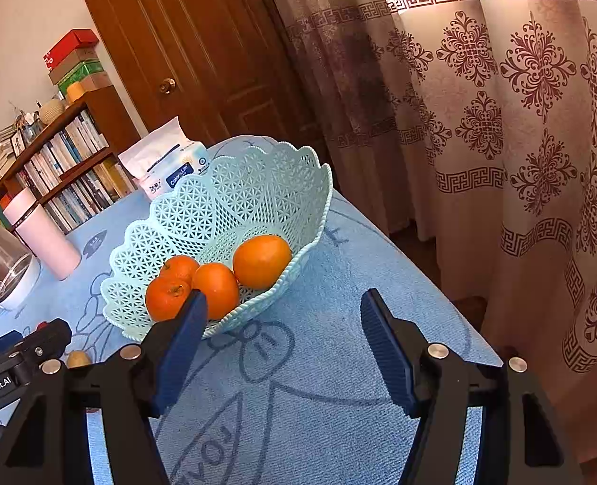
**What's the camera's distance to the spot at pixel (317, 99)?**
94.3 centimeters.

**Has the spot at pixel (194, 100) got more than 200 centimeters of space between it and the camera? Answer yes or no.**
No.

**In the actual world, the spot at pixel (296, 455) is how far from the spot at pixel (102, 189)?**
143.2 centimeters.

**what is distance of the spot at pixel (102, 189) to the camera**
114.5 centimeters.

